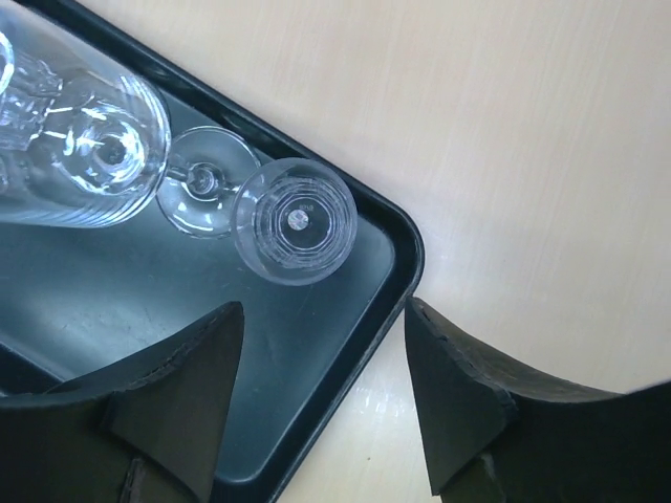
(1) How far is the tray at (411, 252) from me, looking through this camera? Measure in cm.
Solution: Approximately 26.1 cm.
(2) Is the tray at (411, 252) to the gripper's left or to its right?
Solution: Right, I think.
